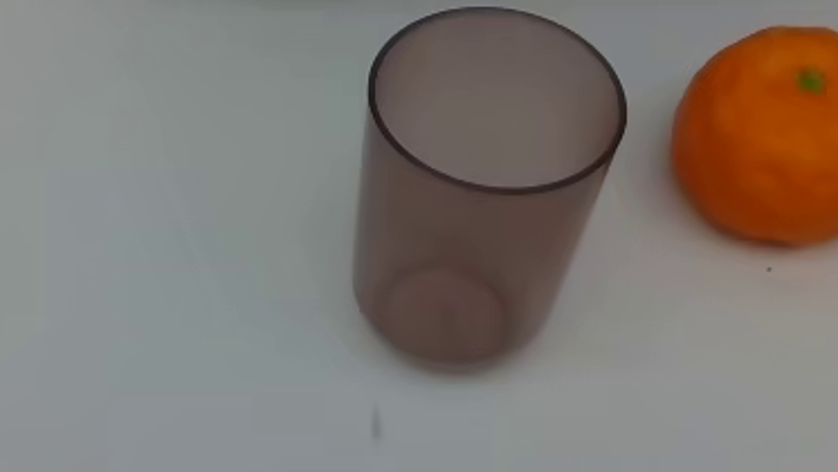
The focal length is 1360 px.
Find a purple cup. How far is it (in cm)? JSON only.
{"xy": [479, 187], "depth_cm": 35.3}
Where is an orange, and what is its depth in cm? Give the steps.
Position in the image: (794, 133)
Opposite edges: (785, 246), (797, 28)
Apparent size = sqrt((797 - 785)^2 + (246 - 28)^2) = 218 px
True size ≈ 7.3 cm
Depth = focal length * true size / apparent size = 1360 * 7.3 / 218 = 45.5 cm
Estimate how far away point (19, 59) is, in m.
0.508
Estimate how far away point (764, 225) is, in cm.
44.4
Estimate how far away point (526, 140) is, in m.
0.392
